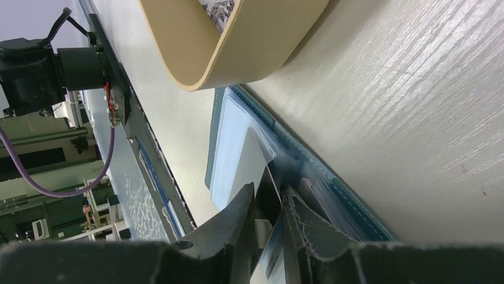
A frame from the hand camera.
Estimate how much forward motion is left before the fingertips draw even with the tan tray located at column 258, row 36.
Answer: 1.3 cm
